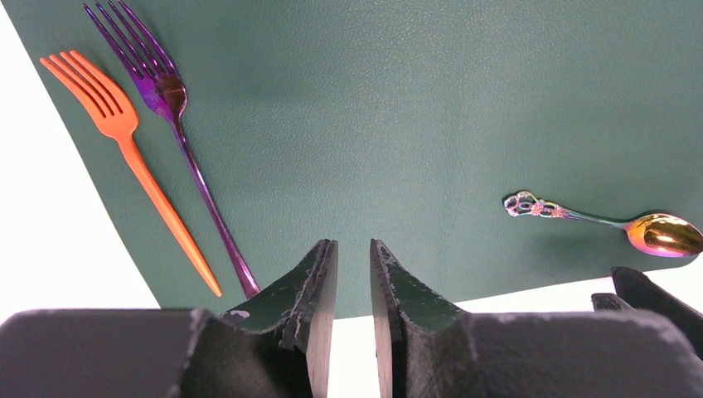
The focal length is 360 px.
Q1. Lateral offset direction of the iridescent utensil @ column 147, row 62 relative to the TCP: left or right? Reply in plain English.
A1. Left, I think.

Q2. Along the approach axis, how far is the iridescent utensil @ column 147, row 62 ahead of the jaws? I need it in m. Reply in plain English.
A2. I'd say 0.06 m.

Q3. If the end effector travels 0.03 m straight along where it's pointed, does it stop short of the spoon?
A3. yes

Q4. Left or right: where is the spoon relative to the jaws? Reply in plain English.
A4. I'm going with right.

